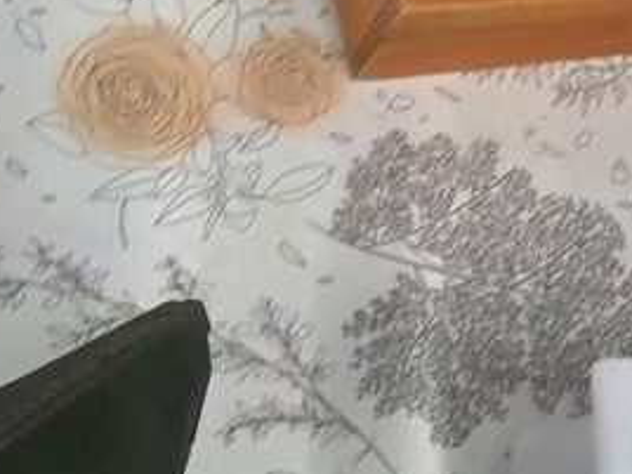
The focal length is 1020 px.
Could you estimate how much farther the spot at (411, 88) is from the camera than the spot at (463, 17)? Just about 3.9 cm.
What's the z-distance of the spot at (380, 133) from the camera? It's about 29.6 cm away.
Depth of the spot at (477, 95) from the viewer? Maybe 30.5 cm.
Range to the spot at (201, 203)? I'd say 28.0 cm.
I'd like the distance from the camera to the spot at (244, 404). Roughly 26.9 cm from the viewpoint.
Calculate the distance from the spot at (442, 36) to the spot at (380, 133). Around 3.6 cm, point to point.
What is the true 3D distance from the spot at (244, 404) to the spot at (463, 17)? I'd say 11.5 cm.
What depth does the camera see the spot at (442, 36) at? Around 27.5 cm.
